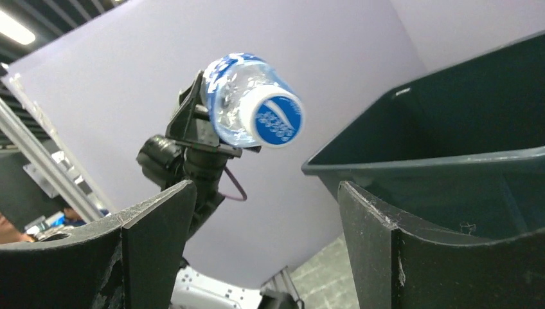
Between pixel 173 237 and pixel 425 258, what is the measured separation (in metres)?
0.098

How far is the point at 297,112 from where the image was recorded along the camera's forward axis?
137mm

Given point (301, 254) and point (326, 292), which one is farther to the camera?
point (301, 254)

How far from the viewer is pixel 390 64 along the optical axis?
85.4cm

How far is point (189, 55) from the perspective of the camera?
75.4cm

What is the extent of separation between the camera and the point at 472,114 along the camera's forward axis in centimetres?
44.0

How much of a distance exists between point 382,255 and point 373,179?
0.741 feet

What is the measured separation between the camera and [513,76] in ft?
1.227

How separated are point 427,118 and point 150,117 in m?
0.667

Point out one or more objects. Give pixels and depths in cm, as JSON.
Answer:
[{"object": "bottle cap", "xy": [276, 119], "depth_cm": 13.4}]

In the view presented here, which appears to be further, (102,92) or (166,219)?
(102,92)

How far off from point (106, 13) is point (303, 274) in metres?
0.865

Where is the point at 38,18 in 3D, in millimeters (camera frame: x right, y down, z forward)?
(-2247, -1264, 2591)

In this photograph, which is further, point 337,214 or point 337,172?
point 337,214

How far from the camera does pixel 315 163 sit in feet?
1.436

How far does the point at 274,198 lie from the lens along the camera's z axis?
830 mm

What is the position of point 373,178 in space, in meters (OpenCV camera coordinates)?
(0.104, 0.027, 0.302)

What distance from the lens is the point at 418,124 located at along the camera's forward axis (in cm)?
51.9
